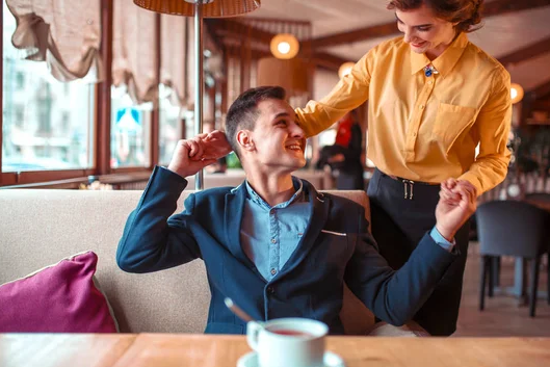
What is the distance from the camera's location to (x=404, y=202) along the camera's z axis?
6.49 feet

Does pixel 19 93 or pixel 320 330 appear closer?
pixel 320 330

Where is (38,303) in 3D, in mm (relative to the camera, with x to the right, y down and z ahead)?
(-628, 318, 1648)

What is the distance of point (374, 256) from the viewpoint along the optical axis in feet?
5.59

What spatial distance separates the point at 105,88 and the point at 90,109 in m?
0.19

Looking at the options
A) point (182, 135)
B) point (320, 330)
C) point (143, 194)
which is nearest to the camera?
point (320, 330)

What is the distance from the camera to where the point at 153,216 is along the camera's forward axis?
1.58 meters

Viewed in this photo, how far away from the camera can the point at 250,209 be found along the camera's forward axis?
1.74 meters

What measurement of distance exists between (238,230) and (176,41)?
5.60 m

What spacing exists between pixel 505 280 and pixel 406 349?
5.16 meters

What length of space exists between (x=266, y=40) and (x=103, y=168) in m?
6.25

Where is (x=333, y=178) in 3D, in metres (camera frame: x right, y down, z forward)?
(0.83, -0.07, 8.75)

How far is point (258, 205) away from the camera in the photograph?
1.74 m

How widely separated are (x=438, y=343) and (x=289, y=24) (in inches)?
387

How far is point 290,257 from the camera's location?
62.7 inches

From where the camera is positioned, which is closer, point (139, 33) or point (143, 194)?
point (143, 194)

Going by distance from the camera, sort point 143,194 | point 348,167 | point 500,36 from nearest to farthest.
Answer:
point 143,194, point 348,167, point 500,36

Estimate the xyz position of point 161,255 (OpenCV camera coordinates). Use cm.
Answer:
(-30, 19, 163)

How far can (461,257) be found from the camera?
1.97 meters

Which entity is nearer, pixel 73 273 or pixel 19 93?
pixel 73 273

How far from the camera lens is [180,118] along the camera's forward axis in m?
8.00

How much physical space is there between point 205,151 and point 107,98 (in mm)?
3074

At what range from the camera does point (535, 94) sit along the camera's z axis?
13.4 metres
